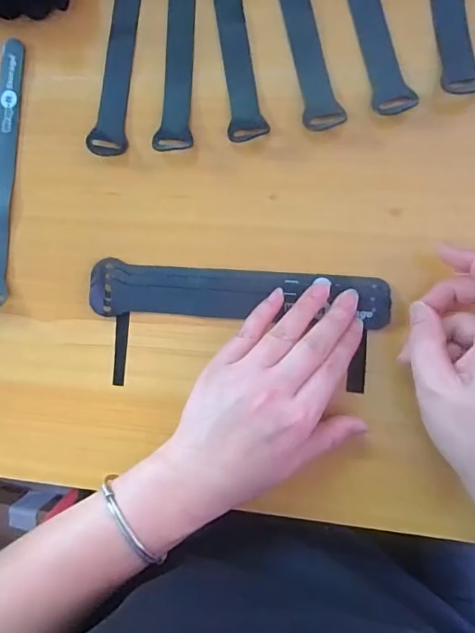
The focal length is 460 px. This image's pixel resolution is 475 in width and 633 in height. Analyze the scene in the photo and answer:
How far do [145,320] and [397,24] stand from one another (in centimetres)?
26.3

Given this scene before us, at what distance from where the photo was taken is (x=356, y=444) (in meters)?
0.313

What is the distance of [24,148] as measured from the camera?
0.330m

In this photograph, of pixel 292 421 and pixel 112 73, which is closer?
pixel 292 421

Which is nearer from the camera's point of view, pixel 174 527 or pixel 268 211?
pixel 174 527

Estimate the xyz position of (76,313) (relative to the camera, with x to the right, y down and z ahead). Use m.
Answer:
(-0.116, -0.002, 0.326)

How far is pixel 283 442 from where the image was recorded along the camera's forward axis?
0.264m

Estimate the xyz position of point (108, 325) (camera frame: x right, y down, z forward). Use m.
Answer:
(-0.093, 0.006, 0.325)

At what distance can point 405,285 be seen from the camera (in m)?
0.305

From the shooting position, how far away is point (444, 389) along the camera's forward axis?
258mm

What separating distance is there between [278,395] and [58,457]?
17.4 cm

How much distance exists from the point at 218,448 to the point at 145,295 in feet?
0.387

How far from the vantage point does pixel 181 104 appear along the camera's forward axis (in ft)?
1.038

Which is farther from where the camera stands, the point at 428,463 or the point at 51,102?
the point at 51,102

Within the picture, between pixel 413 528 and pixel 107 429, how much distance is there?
8.10 inches

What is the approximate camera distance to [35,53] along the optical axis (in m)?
0.330

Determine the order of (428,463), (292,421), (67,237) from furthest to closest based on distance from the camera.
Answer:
(67,237), (428,463), (292,421)

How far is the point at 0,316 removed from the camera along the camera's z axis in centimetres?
32.6

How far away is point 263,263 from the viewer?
1.013ft

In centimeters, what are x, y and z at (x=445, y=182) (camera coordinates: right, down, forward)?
(13.6, -8.9, 30.7)

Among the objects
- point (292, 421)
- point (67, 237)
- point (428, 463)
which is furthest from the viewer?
point (67, 237)

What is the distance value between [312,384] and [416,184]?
150 mm

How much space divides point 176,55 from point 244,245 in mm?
147
